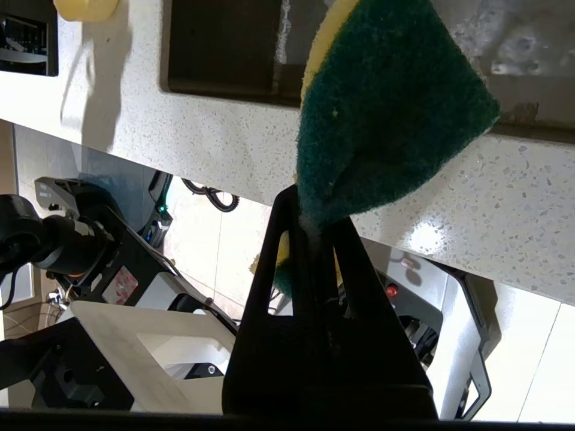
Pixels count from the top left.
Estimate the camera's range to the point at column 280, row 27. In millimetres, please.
632 millimetres
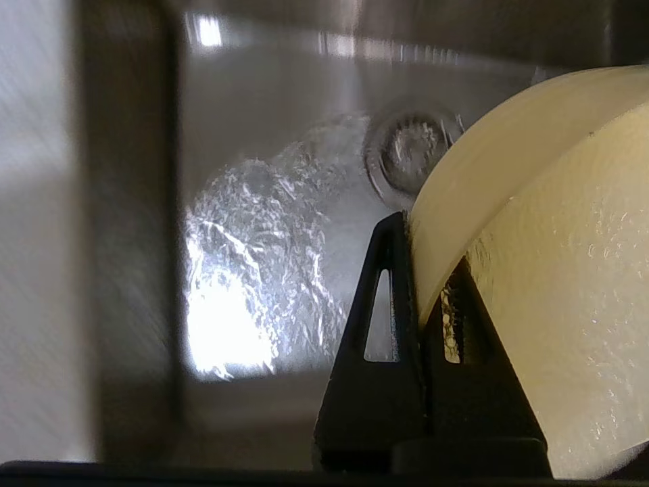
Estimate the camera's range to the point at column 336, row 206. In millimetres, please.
460 millimetres
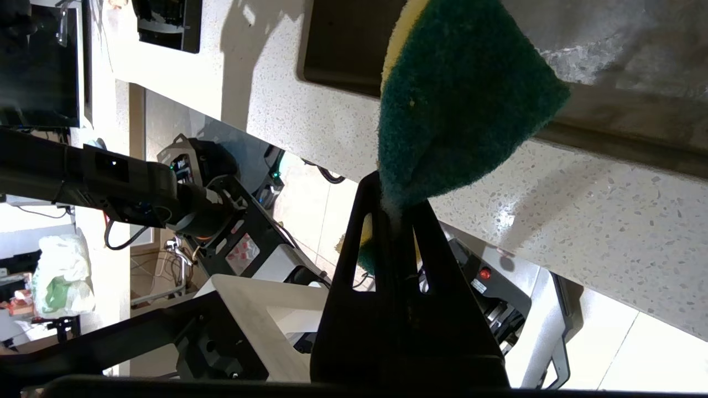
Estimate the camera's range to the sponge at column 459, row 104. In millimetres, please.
105 millimetres
